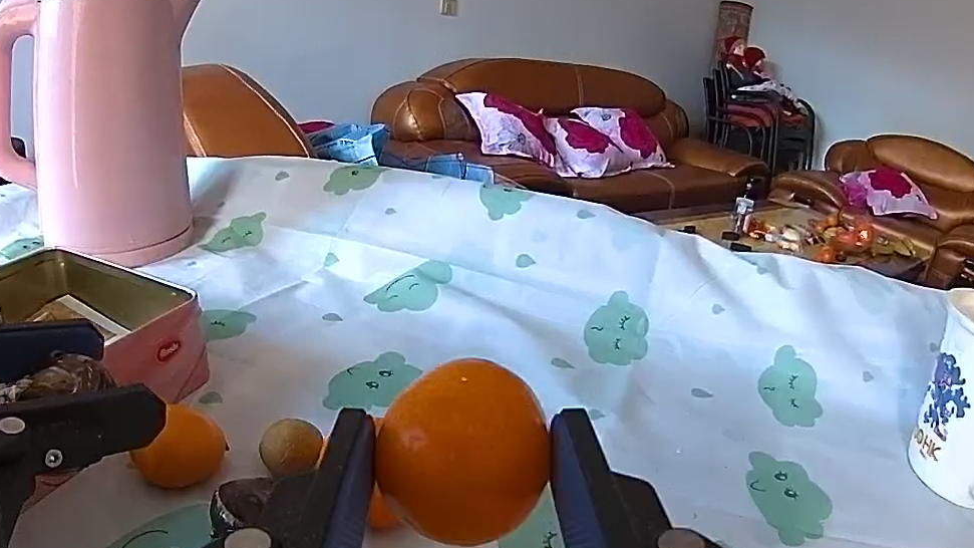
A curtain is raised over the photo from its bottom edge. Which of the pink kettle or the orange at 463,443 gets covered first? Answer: The orange.
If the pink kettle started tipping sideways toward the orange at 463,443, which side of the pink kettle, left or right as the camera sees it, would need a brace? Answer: Right.
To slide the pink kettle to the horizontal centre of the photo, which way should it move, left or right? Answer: Right.
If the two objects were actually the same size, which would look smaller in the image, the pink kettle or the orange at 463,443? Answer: The pink kettle.
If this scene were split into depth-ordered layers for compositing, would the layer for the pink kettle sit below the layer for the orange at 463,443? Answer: Yes.
